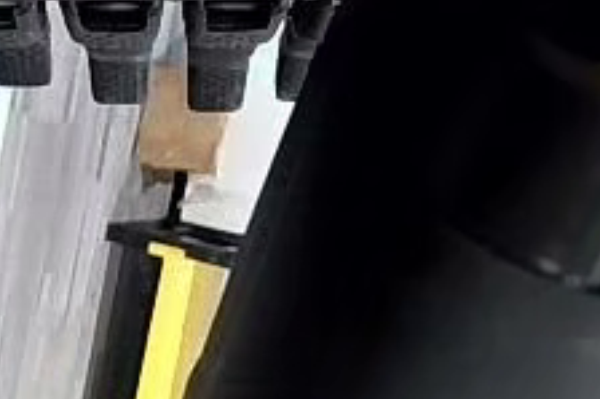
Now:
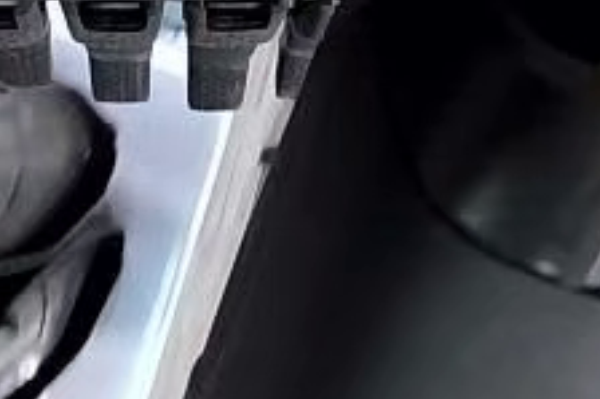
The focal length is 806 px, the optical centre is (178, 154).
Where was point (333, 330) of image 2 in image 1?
on the gripper
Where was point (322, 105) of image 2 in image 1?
on the gripper
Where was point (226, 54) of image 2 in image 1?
on the gripper
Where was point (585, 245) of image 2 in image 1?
on the gripper
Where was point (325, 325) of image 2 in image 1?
on the gripper
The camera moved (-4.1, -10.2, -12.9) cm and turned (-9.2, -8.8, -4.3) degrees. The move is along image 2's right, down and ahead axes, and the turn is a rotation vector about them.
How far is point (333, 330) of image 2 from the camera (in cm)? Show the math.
Match in image 1: it moves with the camera, so can't triangulate
Depth ≈ 5.5 cm
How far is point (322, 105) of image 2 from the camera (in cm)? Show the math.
Match in image 1: it moves with the camera, so can't triangulate
Depth ≈ 5.7 cm
